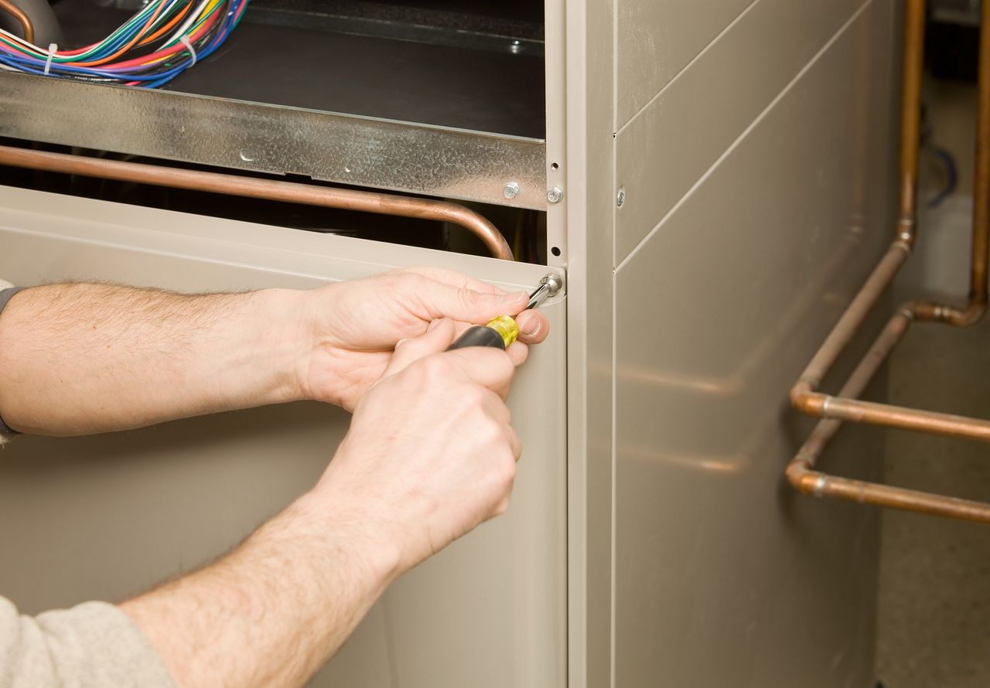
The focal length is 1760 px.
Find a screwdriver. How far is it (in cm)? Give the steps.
Pixel: (506, 324)
Opposite edges: (448, 350), (562, 280)
Apparent size = sqrt((562 - 448)**2 + (350 - 280)**2) = 134 px
Real size ~ 7.0 cm
Distance = focal length * real size / apparent size = 1760 * 7.0 / 134 = 91.9 cm
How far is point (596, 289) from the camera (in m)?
0.958
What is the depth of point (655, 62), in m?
0.980
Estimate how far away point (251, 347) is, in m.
1.013
